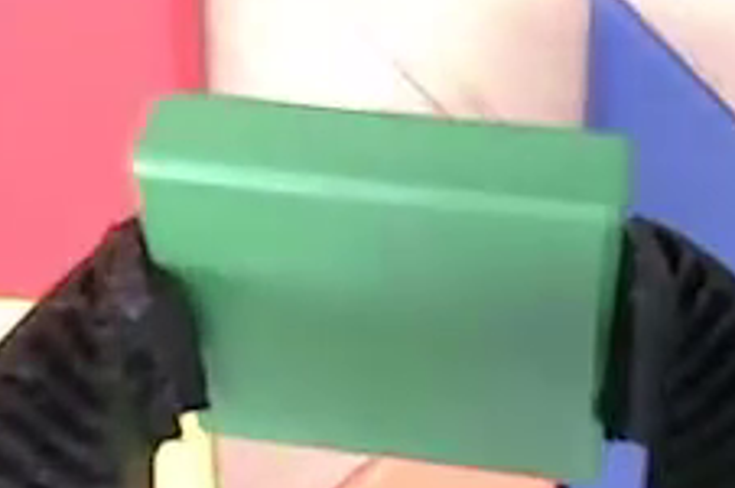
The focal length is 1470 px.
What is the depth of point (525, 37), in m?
0.144
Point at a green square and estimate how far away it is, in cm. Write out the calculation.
Location: (401, 278)
Edge pixels: (158, 259), (608, 309)
Size in the image = sqrt((608 - 158)**2 + (309 - 259)**2) = 453 px
Real size ~ 3.7 cm
Distance = focal length * real size / size in the image = 1470 * 3.7 / 453 = 12.0 cm
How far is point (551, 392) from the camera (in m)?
0.123
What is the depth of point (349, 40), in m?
0.145
